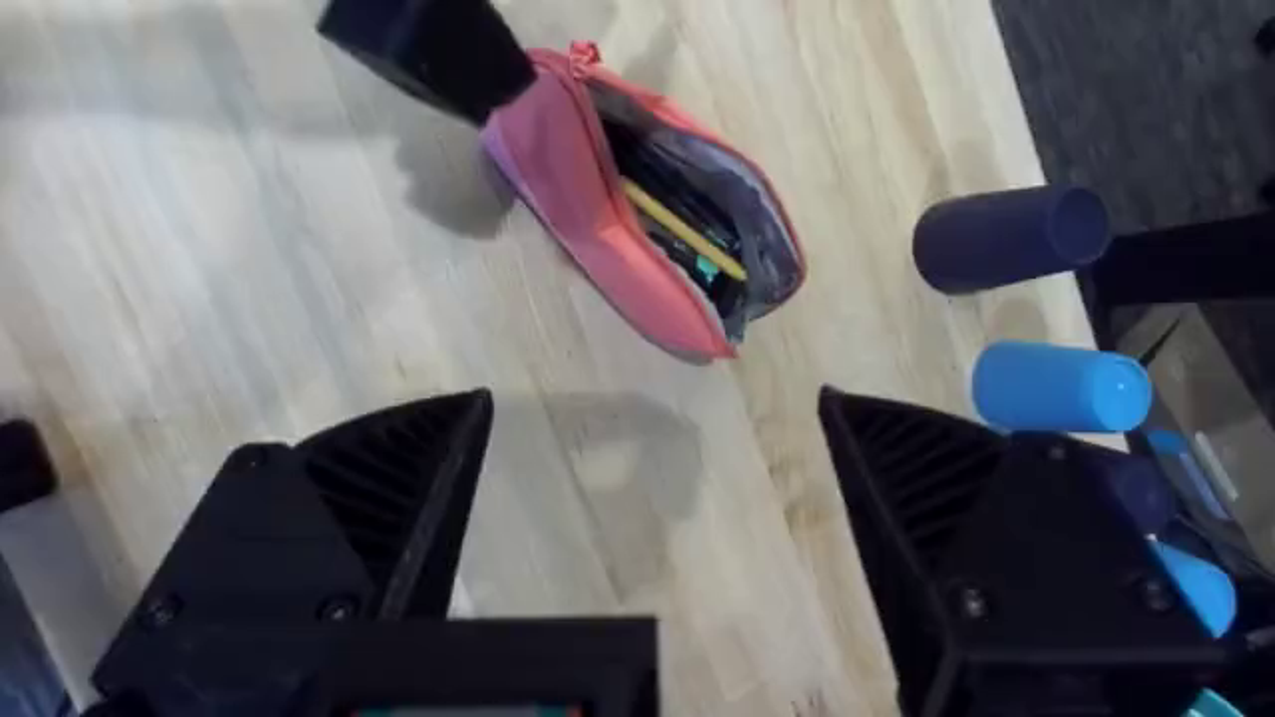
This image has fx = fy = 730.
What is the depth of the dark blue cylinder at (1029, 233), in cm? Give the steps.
Actual size ≈ 12.9 cm
Endpoints: (915, 252), (1106, 221)
Size in the image = √((1106 − 915)² + (252 − 221)²) = 193 px
Distance = focal length × actual size ÷ size in the image = 730 × 12.9 ÷ 193 = 48.8 cm
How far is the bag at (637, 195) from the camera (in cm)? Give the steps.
Actual size ≈ 11.4 cm
Endpoints: (575, 258), (704, 130)
Size in the image = √((704 − 575)² + (258 − 130)²) = 182 px
Distance = focal length × actual size ÷ size in the image = 730 × 11.4 ÷ 182 = 45.7 cm
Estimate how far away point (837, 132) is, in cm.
55.1
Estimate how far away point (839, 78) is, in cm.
55.2
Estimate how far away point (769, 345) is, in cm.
53.7
